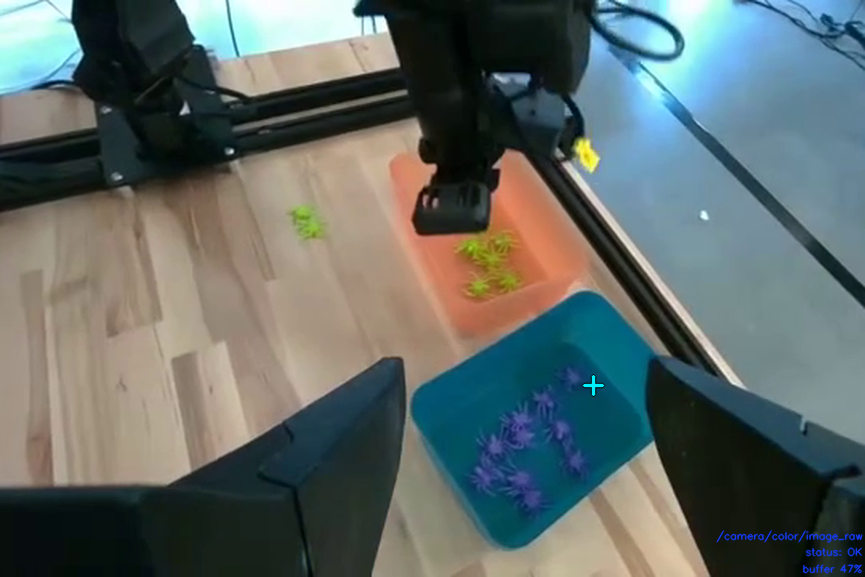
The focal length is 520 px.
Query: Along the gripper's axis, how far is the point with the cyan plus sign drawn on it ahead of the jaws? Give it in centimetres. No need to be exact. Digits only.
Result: 30
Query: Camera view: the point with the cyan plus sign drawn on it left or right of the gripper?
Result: right
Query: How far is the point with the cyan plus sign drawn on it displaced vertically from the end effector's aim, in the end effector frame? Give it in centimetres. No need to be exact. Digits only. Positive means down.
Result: 18
